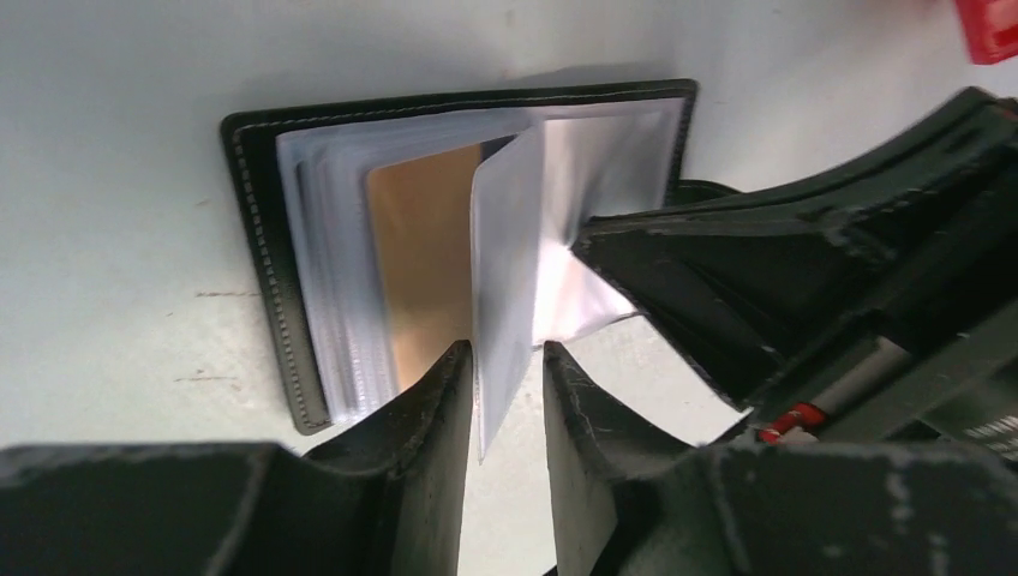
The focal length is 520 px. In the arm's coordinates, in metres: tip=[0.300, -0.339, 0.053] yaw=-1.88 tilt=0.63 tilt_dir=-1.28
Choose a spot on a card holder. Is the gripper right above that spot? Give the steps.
Card holder: pixel (258, 216)
Where the gripper would land: (479, 322)
Error right in the image ~ -0.053 m
Error up in the image ~ 0.041 m
Image right, in the arm's axes = (cos(yaw), sin(yaw)) = (cos(-1.88), sin(-1.88)) = (-0.304, -0.953)
Image up, in the arm's axes = (-sin(yaw), cos(yaw)) = (0.953, -0.304)
Move = error right * image right + error up * image up = -0.053 * (-0.304, -0.953) + 0.041 * (0.953, -0.304) = (0.055, 0.038) m
Target = tip + move = (0.300, -0.339) + (0.055, 0.038) = (0.355, -0.301) m
Length of the move = sqrt(0.055**2 + 0.038**2) = 0.067 m
Lined up (within 0.02 m)? 0.067 >= 0.02, so no
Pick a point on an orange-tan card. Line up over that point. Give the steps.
Orange-tan card: pixel (420, 270)
Where the gripper would land: (479, 322)
Error right in the image ~ -0.016 m
Error up in the image ~ 0.021 m
Image right, in the arm's axes = (cos(yaw), sin(yaw)) = (cos(-1.88), sin(-1.88)) = (-0.304, -0.953)
Image up, in the arm's axes = (-sin(yaw), cos(yaw)) = (0.953, -0.304)
Move = error right * image right + error up * image up = -0.016 * (-0.304, -0.953) + 0.021 * (0.953, -0.304) = (0.025, 0.009) m
Target = tip + move = (0.300, -0.339) + (0.025, 0.009) = (0.325, -0.330) m
Length of the move = sqrt(0.025**2 + 0.009**2) = 0.027 m
Already lined up (within 0.02 m)? 0.027 >= 0.02, so no
